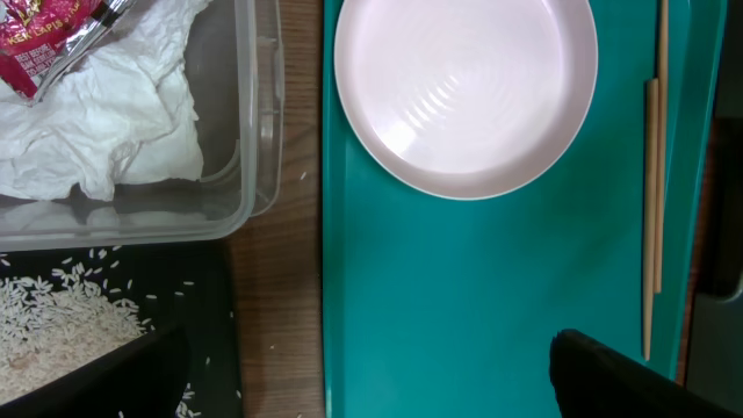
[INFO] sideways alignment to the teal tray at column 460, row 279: right 0.070 meters
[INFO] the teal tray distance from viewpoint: 0.299 meters
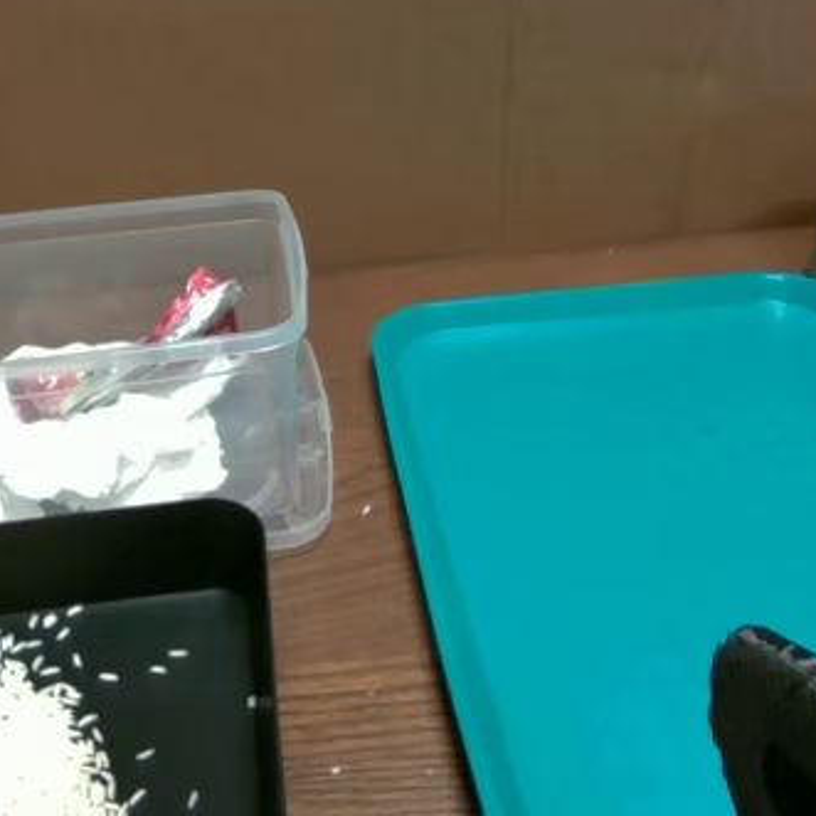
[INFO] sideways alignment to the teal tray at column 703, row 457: right 0.179 meters
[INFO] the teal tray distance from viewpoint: 0.387 meters
